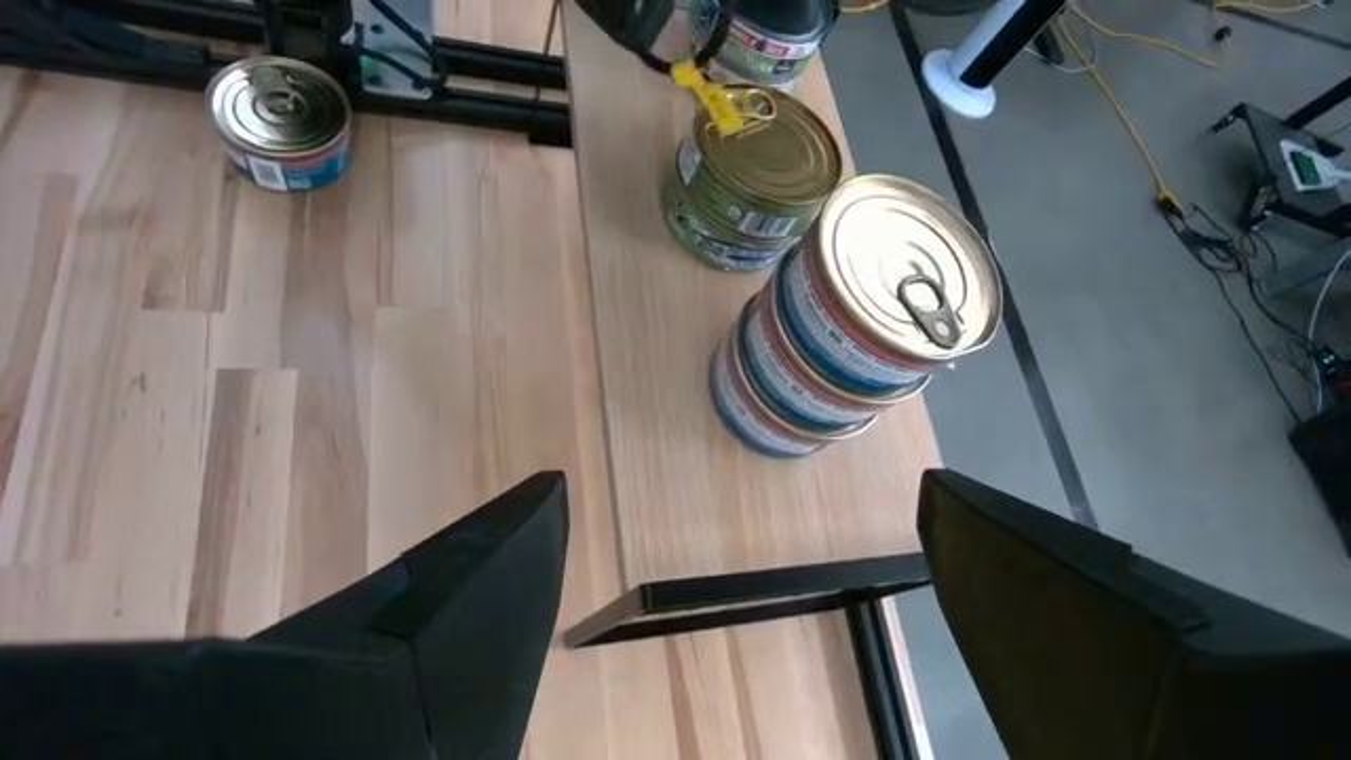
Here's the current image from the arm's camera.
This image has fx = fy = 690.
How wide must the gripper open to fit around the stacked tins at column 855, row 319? 3.2in
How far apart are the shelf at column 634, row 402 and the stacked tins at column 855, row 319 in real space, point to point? 5.2in
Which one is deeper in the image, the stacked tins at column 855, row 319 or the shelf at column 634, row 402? the shelf
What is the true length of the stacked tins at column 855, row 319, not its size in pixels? 5.6in
